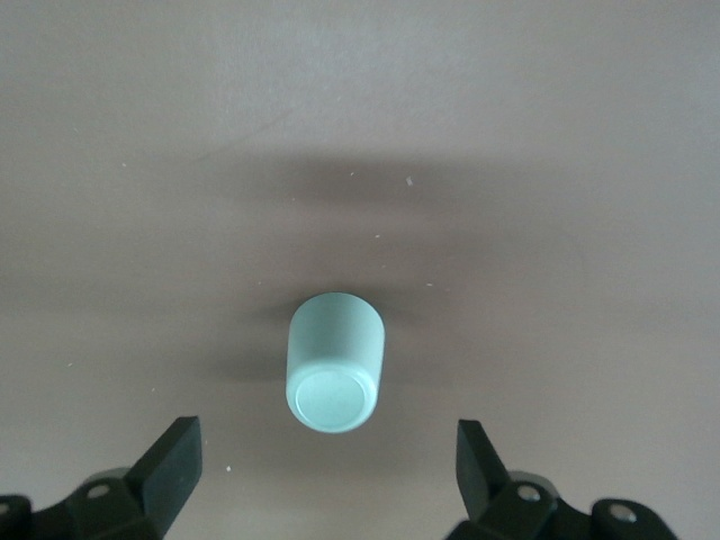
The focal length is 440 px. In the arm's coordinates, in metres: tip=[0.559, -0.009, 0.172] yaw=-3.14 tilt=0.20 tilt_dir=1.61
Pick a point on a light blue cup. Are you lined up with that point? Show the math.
Light blue cup: at (335, 343)
Where the gripper would land: (344, 278)
Gap right in the picture ~ -0.005 m
Gap up in the picture ~ -0.024 m
Picture right, in the arm's axes = (cos(yaw), sin(yaw)) = (cos(-3.14), sin(-3.14)) = (-1.000, -0.002)
Picture up, in the arm's axes = (-sin(yaw), cos(yaw)) = (0.002, -1.000)
Move = gap right * picture right + gap up * picture up = -0.005 * (-1.000, -0.002) + (-0.024) * (0.002, -1.000) = (0.005, 0.024) m
Goal = tip + move = (0.559, -0.009) + (0.005, 0.024) = (0.564, 0.015) m
Length of the move = sqrt(0.005**2 + 0.024**2) = 0.025 m
Lined up (within 0.02 m)? 0.025 >= 0.02, so no
